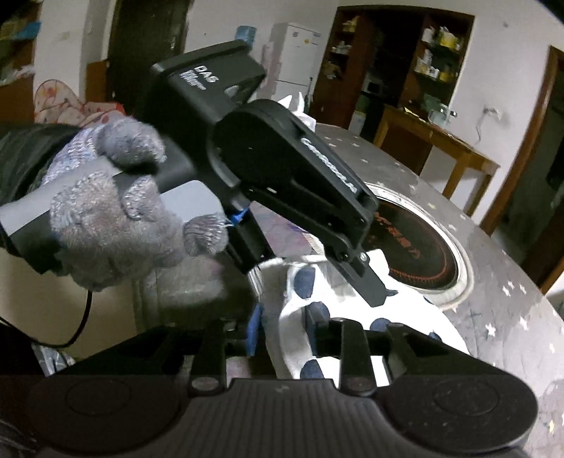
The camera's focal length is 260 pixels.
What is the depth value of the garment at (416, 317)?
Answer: About 0.191 meters.
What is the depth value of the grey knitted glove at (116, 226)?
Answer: About 0.096 meters.
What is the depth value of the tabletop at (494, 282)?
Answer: About 0.343 meters.
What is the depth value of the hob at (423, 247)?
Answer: About 0.372 meters.
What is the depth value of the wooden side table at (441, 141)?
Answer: About 1.339 meters.
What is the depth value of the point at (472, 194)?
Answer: About 1.823 meters.
